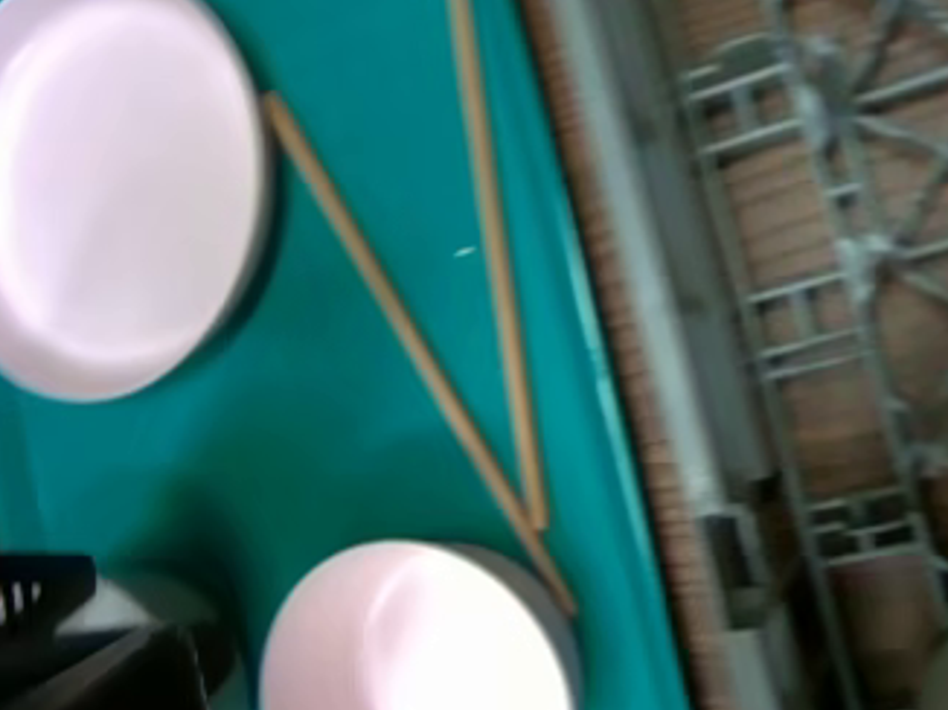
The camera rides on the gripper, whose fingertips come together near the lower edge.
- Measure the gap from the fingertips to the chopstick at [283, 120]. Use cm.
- Around 33.5 cm
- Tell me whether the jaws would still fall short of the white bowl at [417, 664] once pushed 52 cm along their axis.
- No
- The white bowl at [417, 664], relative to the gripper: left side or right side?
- Left
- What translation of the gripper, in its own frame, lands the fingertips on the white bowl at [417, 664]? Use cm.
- Left by 6.8 cm, then down by 20.2 cm, then forward by 21.0 cm
